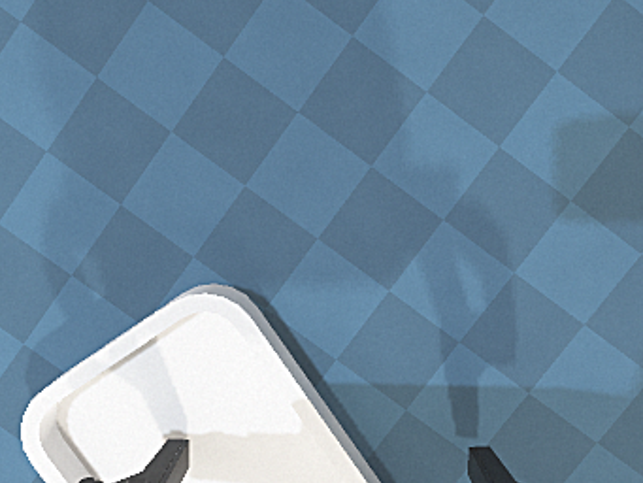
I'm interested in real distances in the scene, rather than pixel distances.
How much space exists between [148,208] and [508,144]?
0.132 metres

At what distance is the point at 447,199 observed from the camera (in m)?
0.166

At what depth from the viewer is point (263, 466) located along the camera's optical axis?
0.590 feet

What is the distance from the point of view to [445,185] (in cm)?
16.5

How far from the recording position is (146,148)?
164 millimetres

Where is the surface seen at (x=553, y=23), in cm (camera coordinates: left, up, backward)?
(-8.1, 7.6, -15.5)

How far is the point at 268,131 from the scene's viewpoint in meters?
0.163

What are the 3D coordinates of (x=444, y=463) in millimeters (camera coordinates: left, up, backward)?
(-47, -84, -182)

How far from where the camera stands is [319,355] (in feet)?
0.576

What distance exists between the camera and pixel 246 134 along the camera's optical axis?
163mm

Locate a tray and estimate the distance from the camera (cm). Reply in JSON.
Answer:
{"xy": [210, 412], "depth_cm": 17.7}

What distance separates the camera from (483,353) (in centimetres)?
17.5
